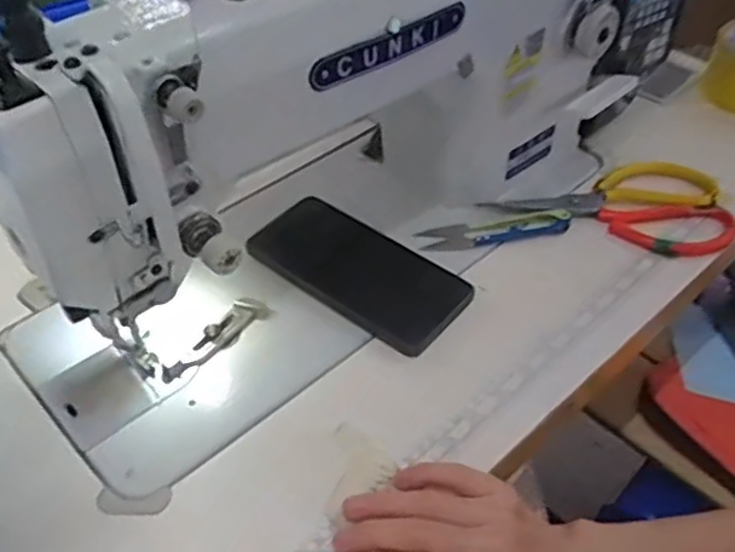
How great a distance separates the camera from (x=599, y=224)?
59.4 centimetres

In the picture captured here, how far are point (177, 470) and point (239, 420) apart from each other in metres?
0.048

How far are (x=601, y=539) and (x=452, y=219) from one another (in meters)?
0.261

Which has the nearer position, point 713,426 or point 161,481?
point 161,481

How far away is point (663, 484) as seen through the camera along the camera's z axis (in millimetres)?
707

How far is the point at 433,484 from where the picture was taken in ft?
1.381

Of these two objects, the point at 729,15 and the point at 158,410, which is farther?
the point at 729,15

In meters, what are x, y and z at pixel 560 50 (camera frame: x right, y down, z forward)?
(0.146, -0.171, 0.565)

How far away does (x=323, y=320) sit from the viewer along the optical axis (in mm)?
518

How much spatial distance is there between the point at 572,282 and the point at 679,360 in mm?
302

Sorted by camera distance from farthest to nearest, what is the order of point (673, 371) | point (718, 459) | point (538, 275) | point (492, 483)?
point (673, 371)
point (718, 459)
point (538, 275)
point (492, 483)

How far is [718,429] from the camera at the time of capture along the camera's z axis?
0.729 m

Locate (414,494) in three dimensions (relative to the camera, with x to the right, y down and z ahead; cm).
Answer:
(2.6, 12.2, 41.7)

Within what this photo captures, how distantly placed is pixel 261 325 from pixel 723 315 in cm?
54.7

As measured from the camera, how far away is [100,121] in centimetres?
34.0

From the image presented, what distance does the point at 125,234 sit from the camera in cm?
37.7

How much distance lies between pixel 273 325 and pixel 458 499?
0.587 ft

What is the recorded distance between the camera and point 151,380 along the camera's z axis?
48.4 cm

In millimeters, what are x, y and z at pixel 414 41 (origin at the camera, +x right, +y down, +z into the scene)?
(27, -137, 437)

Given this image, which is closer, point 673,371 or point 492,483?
point 492,483

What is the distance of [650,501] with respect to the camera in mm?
710

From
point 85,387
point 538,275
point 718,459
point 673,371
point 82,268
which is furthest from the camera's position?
point 673,371

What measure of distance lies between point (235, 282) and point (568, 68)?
0.310 m
